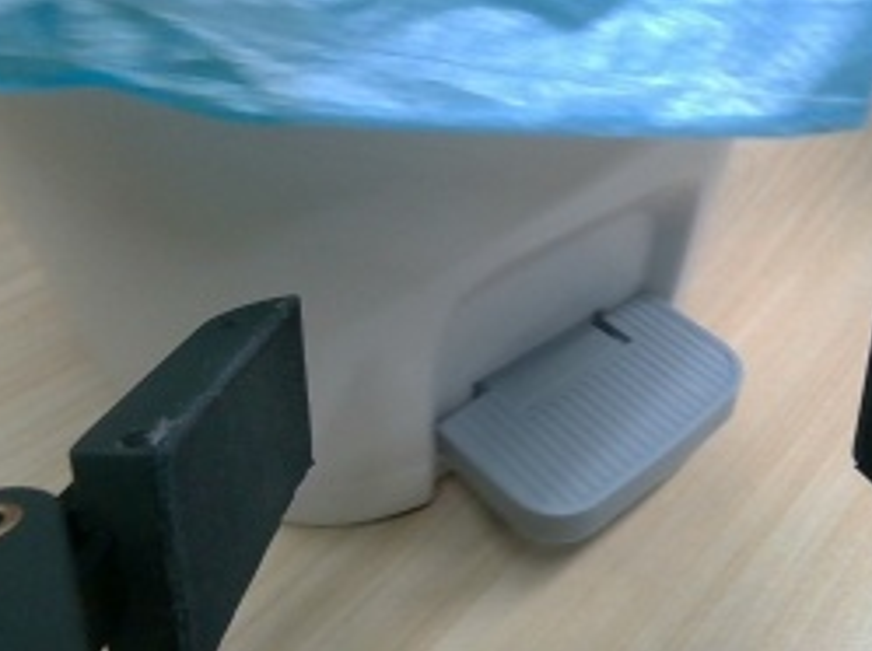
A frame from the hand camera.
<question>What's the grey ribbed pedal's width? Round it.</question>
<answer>around 4cm</answer>
